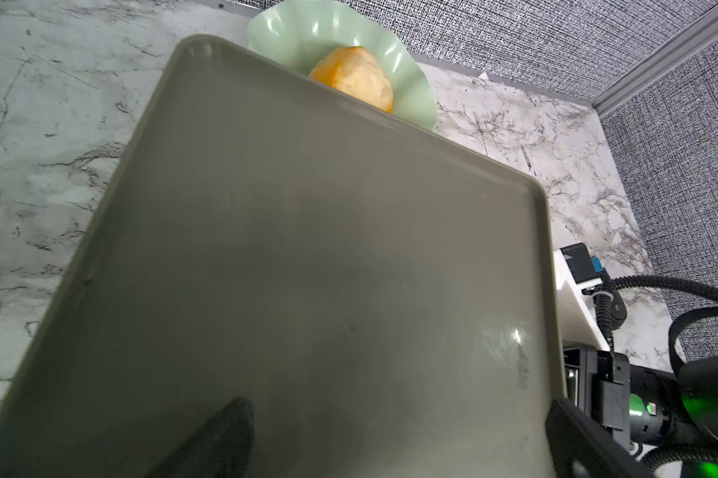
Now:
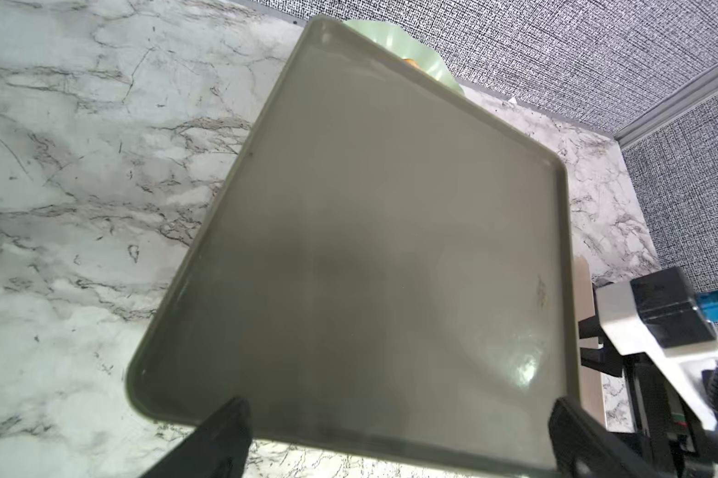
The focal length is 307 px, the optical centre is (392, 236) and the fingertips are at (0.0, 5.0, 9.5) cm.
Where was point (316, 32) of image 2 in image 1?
[191, 52]
